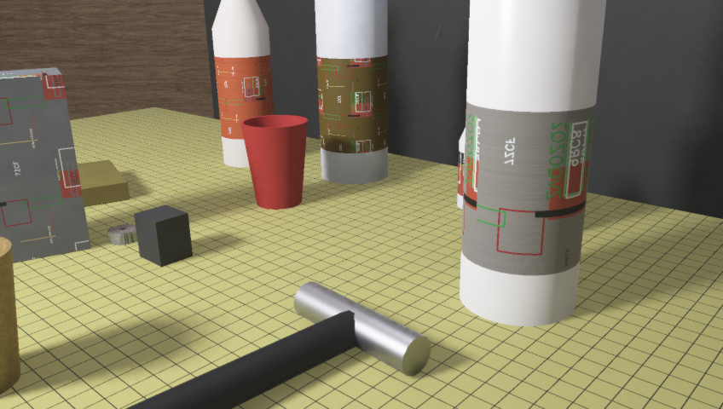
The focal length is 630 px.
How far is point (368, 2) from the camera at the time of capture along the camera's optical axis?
28.84 inches

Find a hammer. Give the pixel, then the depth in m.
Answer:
(301, 353), 0.389 m

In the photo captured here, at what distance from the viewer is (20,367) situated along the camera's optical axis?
415 millimetres

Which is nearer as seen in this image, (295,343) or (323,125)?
(295,343)

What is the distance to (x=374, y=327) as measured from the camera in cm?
40.9

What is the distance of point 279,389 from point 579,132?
0.254 meters

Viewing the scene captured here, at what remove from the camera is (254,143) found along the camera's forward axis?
68.2cm

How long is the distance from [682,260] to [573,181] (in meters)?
0.204

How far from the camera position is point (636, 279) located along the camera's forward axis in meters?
0.524

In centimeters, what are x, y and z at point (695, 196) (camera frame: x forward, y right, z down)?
(81.7, 43.1, -1.0)

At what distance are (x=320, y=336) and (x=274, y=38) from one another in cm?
99.3

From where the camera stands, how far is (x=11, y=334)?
0.388 meters

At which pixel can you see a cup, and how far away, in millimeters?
[276, 158], 684 millimeters

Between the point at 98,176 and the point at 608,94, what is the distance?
2.201ft

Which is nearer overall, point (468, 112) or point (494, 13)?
point (494, 13)

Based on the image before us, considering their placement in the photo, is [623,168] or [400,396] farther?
[623,168]

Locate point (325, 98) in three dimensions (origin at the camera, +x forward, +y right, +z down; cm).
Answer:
(77.8, -4.5, -13.0)

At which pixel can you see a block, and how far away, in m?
[163, 235], 0.560 m

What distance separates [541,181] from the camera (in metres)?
0.420

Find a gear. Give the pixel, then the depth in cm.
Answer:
[122, 234], 61.2 cm

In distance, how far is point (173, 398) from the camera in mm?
340
